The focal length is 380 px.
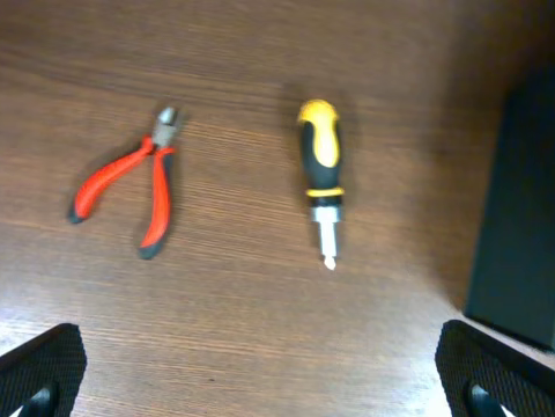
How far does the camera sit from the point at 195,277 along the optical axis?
10.89 inches

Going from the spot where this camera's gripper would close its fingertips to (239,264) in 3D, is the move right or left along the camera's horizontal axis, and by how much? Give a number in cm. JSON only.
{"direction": "left", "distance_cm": 2.4}

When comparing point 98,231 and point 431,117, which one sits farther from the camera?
point 431,117

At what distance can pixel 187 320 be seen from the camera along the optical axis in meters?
0.28

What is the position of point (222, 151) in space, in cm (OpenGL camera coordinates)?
(-4.1, 4.3, -28.1)

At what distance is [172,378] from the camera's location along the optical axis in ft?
0.90

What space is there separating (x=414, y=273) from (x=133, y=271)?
212 mm

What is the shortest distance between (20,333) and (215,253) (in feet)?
0.51

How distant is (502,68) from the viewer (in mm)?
301

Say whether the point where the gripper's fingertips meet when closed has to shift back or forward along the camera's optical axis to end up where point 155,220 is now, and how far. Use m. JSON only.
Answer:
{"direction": "forward", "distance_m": 0.168}

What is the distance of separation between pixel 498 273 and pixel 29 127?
13.74 inches

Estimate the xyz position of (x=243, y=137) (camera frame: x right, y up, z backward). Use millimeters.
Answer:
(-26, 53, -282)

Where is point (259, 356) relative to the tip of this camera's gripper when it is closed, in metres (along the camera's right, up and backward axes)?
(-0.009, -0.076, -0.184)

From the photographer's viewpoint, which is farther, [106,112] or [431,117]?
[431,117]

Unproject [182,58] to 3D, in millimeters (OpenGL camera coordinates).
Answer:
(-72, 113, -280)

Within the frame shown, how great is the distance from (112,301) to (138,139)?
12.1 centimetres

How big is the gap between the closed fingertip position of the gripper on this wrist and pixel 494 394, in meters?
0.05

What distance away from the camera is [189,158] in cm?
27.9

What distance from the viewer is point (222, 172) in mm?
280

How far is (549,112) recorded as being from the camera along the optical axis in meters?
0.25

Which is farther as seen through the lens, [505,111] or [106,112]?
[505,111]

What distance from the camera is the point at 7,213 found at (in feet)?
0.87

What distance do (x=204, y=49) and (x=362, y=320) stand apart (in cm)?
23.7

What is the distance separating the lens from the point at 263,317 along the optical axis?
28.0 cm

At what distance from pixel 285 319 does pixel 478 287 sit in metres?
0.14
